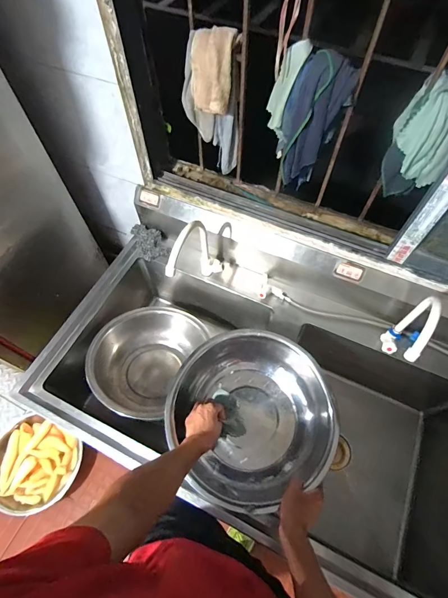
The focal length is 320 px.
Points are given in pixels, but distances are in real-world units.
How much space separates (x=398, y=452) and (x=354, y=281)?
592 mm

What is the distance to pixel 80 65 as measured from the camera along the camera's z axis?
2.532 feet

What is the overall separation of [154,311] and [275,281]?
0.403 m

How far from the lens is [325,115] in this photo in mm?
702

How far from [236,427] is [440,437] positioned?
2.109 feet

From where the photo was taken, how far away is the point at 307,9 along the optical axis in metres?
0.603

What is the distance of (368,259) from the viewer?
2.797 feet

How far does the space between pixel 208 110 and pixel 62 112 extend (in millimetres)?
469

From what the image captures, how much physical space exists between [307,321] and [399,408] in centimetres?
45.1

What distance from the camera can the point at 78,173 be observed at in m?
1.081

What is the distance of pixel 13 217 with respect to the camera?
1255 mm

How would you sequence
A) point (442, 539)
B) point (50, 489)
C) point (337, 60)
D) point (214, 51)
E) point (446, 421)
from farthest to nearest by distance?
point (50, 489) → point (446, 421) → point (442, 539) → point (214, 51) → point (337, 60)

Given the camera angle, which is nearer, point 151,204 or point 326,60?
point 326,60

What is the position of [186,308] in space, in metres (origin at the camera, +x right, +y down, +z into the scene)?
(-0.156, 0.041, 1.309)

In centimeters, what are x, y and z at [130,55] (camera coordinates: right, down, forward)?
(-21.8, -56.7, 73.9)

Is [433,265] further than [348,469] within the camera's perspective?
No

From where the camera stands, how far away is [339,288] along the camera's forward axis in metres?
1.013

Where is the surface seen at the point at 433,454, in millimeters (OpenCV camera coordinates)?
(628, 468, 952)

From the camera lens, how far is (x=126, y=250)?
1087mm

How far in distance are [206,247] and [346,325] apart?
1.592 ft

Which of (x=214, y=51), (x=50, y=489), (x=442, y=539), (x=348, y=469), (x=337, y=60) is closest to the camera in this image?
(x=337, y=60)

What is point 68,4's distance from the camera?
67.6cm

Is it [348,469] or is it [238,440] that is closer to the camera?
[238,440]
